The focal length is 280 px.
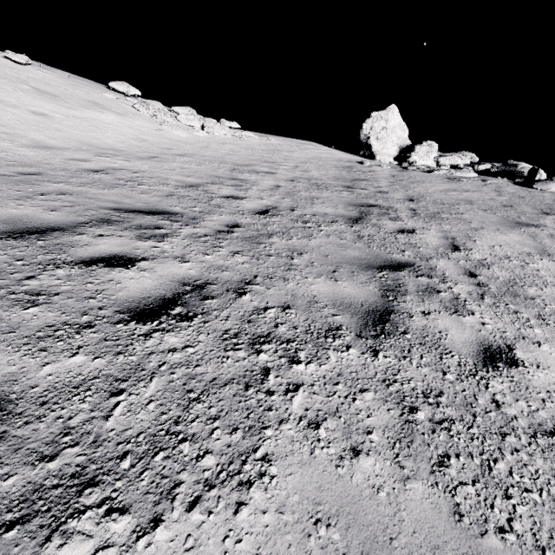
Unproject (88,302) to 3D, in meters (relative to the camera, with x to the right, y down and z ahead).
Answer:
(-1.63, 0.21, 2.40)

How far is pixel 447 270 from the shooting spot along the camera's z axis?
4.57 m

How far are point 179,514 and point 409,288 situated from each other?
3493 millimetres

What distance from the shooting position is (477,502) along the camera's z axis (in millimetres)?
1481

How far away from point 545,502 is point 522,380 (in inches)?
47.5

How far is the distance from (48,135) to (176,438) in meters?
10.2

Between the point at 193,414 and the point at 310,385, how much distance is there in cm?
83

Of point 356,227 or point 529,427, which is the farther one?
point 356,227

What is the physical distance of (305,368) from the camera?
2166 millimetres

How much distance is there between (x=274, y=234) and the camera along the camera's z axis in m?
5.00

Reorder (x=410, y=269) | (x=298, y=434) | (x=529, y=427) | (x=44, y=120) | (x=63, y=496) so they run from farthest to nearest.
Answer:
(x=44, y=120)
(x=410, y=269)
(x=529, y=427)
(x=298, y=434)
(x=63, y=496)

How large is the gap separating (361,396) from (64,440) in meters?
1.79

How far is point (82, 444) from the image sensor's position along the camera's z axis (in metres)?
1.41

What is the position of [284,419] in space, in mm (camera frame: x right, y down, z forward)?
(41, 887, 1735)

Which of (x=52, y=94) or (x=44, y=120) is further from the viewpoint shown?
(x=52, y=94)

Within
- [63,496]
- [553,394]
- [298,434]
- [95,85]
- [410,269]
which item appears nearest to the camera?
[63,496]

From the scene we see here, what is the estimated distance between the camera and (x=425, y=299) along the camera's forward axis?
3.54 m

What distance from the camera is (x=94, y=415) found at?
1.55m

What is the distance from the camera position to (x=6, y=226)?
10.8 ft

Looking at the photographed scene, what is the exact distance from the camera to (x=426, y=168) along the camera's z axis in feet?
48.6

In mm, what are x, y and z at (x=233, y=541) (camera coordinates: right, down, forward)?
(-185, 1114, 1171)

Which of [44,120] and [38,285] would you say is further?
[44,120]

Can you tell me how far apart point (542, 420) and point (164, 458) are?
8.79 feet
